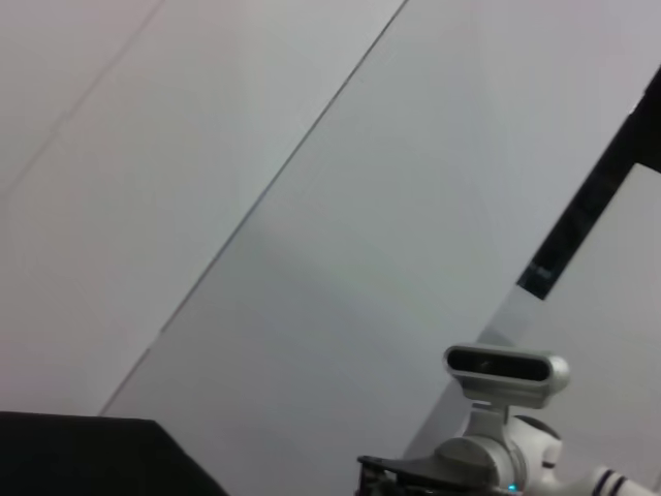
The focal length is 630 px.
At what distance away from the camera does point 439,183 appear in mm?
922

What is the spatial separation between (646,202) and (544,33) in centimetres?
63.7

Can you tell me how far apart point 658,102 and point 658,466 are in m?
3.11

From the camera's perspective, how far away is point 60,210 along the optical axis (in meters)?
0.63

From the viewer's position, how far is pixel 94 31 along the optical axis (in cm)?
56.6

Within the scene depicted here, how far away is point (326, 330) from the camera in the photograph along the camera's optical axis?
875 millimetres

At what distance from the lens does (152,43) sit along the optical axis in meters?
0.63

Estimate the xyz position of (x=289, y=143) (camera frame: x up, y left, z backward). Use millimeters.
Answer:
(157, 50, -913)

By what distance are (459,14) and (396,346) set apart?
1.745 feet

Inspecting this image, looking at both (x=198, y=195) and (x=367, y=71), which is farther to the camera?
(x=367, y=71)

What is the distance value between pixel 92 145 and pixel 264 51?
0.842 ft

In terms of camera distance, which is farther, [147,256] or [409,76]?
[409,76]

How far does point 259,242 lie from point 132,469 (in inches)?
13.38

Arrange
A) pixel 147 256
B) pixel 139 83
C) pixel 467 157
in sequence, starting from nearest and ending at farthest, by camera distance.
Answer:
pixel 139 83 → pixel 147 256 → pixel 467 157

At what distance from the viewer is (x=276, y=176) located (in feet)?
3.05

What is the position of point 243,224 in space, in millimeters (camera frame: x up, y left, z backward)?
(38, 117, -914)

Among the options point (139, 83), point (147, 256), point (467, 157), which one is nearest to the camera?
point (139, 83)

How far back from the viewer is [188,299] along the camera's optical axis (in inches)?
34.98

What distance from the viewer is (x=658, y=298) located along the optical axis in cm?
135.9

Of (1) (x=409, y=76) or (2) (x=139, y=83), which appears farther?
(1) (x=409, y=76)

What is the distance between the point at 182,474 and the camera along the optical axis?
81.8 centimetres

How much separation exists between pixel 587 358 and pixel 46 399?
105.1 cm

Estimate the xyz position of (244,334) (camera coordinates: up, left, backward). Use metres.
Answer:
(-0.116, 0.111, -0.877)
